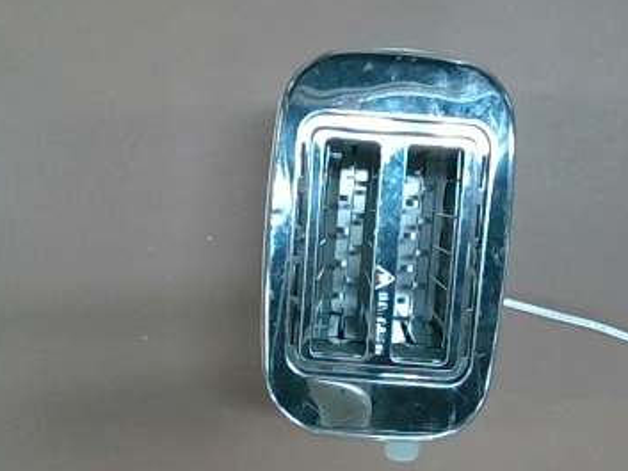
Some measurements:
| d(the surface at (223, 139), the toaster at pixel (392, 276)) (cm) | 24.6 |
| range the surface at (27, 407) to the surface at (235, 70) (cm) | 36.3 |
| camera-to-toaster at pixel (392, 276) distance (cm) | 44.2 |
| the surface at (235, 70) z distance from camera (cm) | 61.5 |
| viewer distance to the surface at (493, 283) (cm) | 43.8 |
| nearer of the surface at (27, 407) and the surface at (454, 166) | surface at (454, 166) |
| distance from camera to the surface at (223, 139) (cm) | 61.9 |
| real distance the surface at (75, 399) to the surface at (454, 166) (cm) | 41.1 |
